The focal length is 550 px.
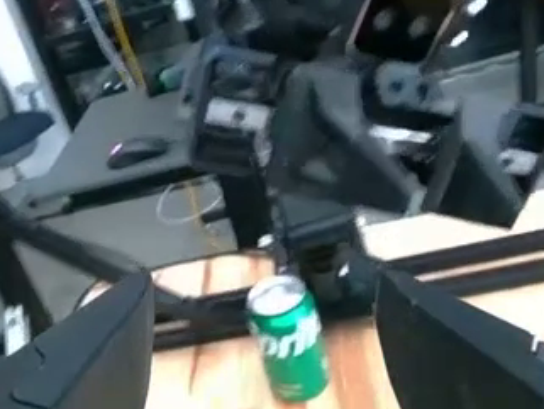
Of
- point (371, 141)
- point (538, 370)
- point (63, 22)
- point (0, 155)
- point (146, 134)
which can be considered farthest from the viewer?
point (63, 22)

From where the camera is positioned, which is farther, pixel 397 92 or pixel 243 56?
pixel 397 92

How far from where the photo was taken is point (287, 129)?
0.245 m

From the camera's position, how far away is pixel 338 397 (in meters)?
0.570

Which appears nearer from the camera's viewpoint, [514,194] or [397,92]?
[514,194]

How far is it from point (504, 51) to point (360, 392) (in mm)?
3463

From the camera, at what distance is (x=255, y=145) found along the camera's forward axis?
0.874 feet

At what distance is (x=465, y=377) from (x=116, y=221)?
2988 millimetres

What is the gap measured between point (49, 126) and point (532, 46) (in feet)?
8.350

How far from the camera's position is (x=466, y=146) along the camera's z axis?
0.249 metres

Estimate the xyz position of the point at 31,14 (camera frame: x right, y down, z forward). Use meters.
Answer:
(-1.522, -1.201, 3.329)

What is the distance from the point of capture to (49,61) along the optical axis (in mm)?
3474

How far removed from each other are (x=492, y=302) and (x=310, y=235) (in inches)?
8.78

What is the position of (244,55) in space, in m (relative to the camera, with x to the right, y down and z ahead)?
(-0.013, -0.067, 0.246)

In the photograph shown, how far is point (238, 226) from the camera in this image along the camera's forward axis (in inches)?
42.80

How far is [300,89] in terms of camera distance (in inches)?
9.43

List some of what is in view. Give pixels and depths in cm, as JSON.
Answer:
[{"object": "green can", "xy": [287, 338], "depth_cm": 52.3}]

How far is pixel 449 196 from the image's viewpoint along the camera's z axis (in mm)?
257
